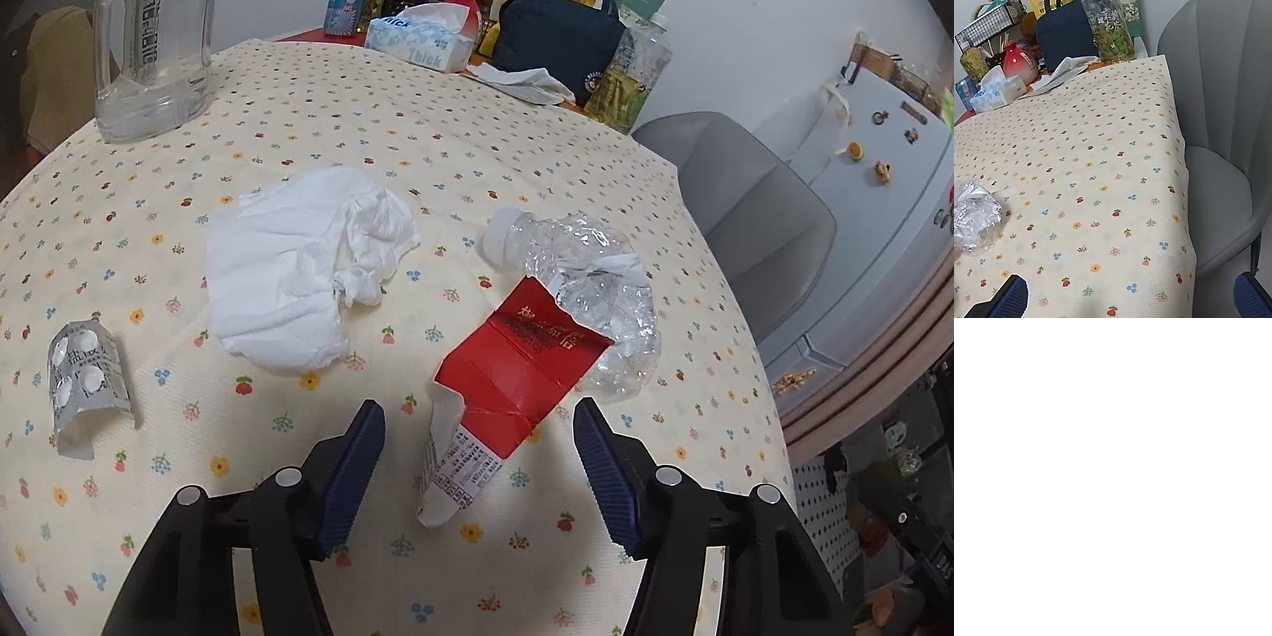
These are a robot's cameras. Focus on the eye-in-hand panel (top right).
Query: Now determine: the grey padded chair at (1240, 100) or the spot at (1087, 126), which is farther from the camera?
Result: grey padded chair at (1240, 100)
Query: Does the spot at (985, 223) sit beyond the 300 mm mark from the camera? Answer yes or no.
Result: No
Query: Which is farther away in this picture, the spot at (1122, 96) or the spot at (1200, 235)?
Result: spot at (1200, 235)
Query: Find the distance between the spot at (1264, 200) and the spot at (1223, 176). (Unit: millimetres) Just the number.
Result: 167
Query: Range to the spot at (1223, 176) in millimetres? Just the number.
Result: 626
